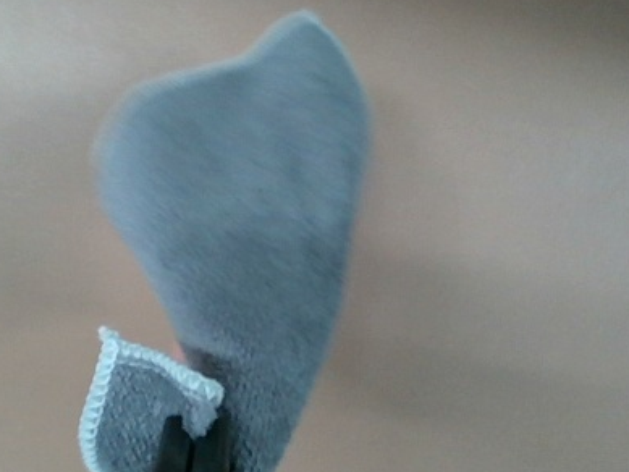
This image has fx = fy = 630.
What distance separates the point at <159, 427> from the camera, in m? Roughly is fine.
0.16 m
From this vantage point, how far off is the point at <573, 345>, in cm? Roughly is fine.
51 cm
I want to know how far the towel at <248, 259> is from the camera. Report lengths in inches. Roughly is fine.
8 in
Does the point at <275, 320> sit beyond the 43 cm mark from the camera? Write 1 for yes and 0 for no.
0
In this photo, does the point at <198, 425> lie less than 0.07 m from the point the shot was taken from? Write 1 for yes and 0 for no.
0
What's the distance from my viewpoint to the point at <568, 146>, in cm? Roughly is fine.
48 cm
